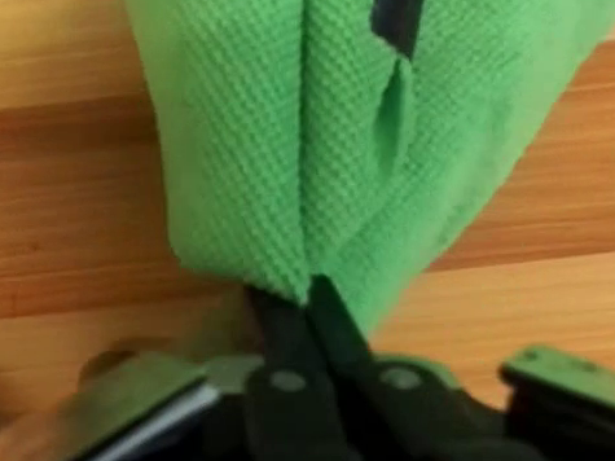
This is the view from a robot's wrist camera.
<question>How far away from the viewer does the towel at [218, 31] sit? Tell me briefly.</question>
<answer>Approximately 0.152 metres.</answer>
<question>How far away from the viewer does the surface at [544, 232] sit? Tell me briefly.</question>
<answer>Approximately 0.282 metres.</answer>
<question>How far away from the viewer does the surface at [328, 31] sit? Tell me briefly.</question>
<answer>Approximately 0.162 metres.</answer>
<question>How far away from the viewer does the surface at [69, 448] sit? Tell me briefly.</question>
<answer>Approximately 0.107 metres.</answer>
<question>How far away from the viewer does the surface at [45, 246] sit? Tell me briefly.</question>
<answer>Approximately 0.254 metres.</answer>
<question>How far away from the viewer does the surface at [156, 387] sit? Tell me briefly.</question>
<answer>Approximately 0.121 metres.</answer>
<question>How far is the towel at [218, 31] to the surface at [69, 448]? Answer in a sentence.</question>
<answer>It comes to 0.074 metres.</answer>
